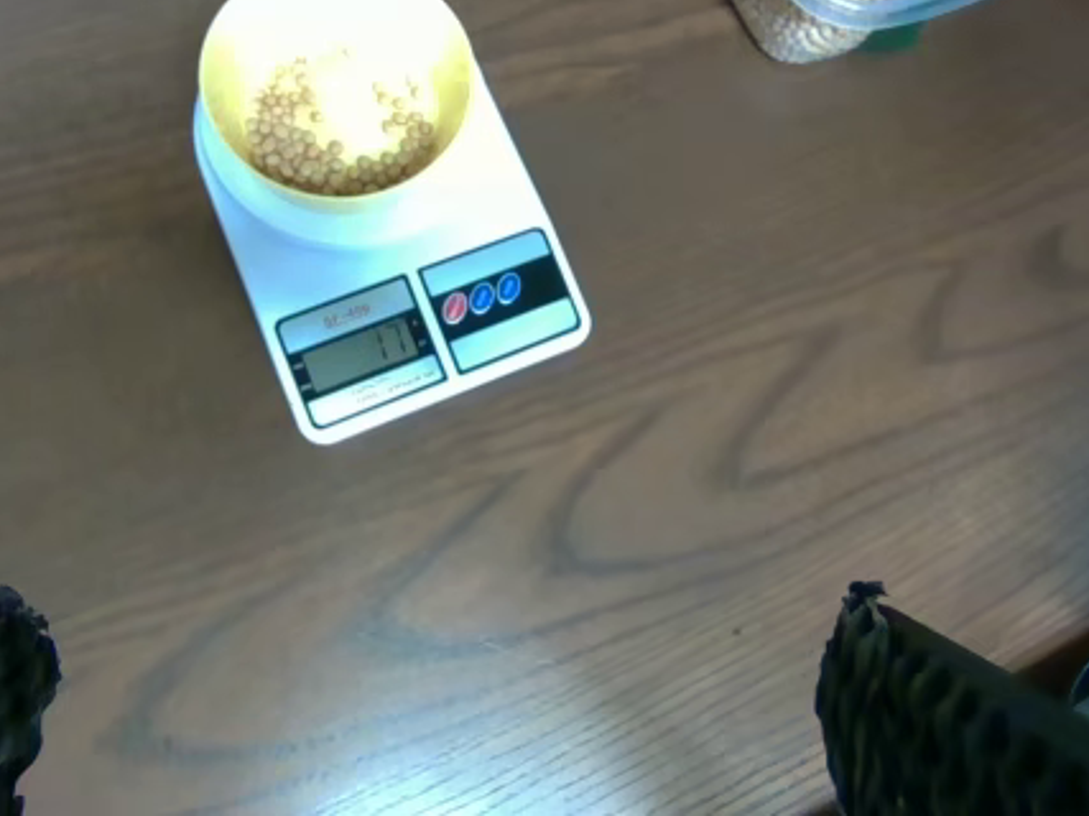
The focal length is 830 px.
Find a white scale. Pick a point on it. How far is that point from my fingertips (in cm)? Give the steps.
Where the fingertips would meet: at (437, 651), depth: about 9.5 cm
White scale: at (419, 314), depth: about 39.9 cm
Forward = object depth - fingertip depth = 39.9 - 9.5 = 30.4 cm
Right of the fingertips: about -1.2 cm
Down from the fingertips: about -5.4 cm
Total distance = sqrt(forward^2 + right^2 + down^2) = sqrt(30.4^2 + (-1.2)^2 + (-5.4)^2) = 30.9 cm
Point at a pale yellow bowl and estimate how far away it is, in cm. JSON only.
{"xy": [322, 3], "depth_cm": 38.0}
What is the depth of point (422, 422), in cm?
40.4
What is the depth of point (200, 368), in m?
0.400
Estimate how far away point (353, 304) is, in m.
0.394
